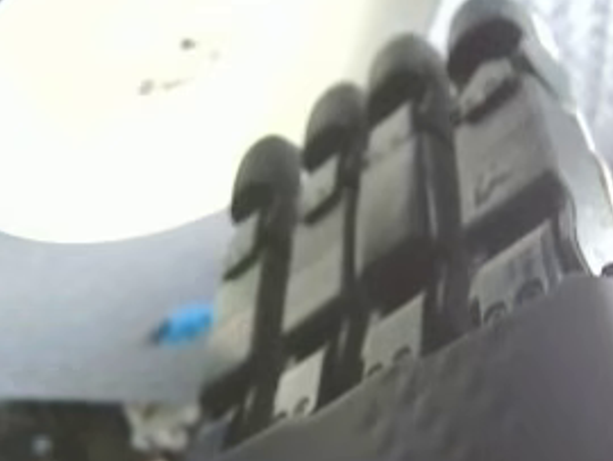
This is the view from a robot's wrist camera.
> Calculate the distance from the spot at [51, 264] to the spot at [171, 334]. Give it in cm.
About 20.9cm.
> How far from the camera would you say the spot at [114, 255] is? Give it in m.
Close to 0.406m.
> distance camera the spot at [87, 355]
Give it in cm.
52.7cm from the camera.
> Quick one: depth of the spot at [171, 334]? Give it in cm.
That's 57.7cm.
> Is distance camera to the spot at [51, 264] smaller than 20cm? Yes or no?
No.
